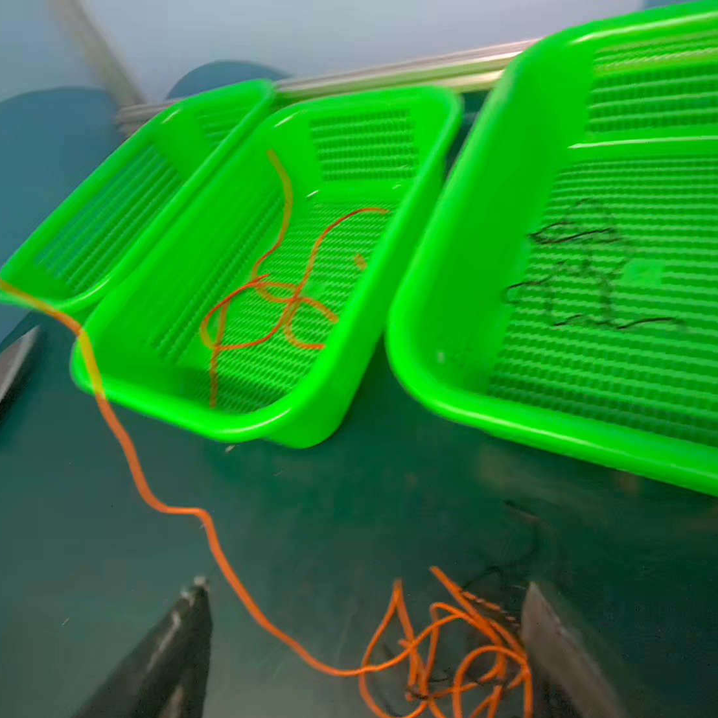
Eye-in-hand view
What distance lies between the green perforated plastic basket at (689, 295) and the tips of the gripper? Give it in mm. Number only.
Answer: 345
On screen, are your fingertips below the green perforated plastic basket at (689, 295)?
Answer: yes
